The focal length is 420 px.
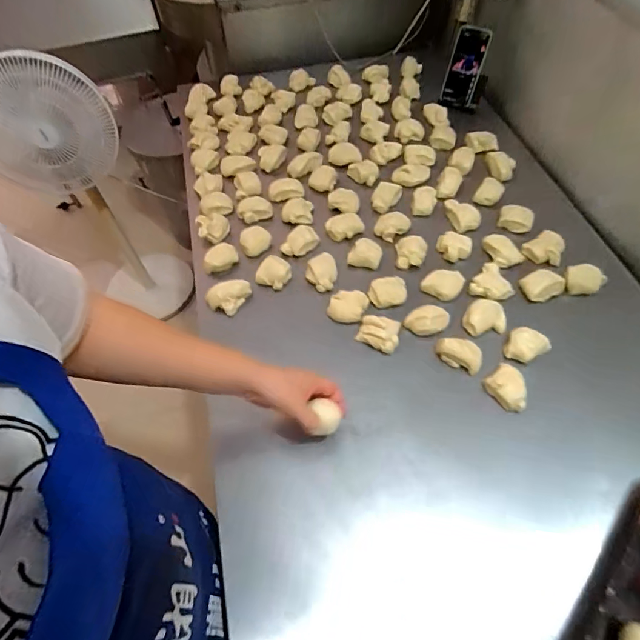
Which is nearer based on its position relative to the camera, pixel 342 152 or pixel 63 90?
pixel 342 152

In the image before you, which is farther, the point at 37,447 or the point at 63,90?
the point at 63,90

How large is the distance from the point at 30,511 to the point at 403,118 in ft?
3.721

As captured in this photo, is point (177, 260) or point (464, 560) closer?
point (464, 560)

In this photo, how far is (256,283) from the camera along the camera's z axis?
794 millimetres

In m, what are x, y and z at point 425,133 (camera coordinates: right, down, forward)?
(0.251, -0.446, 1.009)

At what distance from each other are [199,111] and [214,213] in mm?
446

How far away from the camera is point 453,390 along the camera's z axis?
67.5 centimetres

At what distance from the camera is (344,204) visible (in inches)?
34.35

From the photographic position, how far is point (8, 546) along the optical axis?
0.214 metres

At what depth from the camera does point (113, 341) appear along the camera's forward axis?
457 millimetres

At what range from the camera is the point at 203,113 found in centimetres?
112.1

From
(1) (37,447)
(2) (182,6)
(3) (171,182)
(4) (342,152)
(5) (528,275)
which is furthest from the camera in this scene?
(3) (171,182)

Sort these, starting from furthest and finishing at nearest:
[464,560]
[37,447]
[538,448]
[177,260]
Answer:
[177,260] > [538,448] > [464,560] > [37,447]

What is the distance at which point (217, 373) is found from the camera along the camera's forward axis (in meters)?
0.512

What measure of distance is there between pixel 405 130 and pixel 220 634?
104.0cm

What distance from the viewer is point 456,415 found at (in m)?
0.653

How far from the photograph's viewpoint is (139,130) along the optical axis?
1554 millimetres

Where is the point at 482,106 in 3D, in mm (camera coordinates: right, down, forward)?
(434, -572, 1131)

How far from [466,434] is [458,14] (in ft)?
3.745

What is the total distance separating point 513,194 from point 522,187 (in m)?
0.022

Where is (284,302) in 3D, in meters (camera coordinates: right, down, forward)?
(-0.066, -0.033, 0.789)

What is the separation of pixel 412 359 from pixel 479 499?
0.757ft
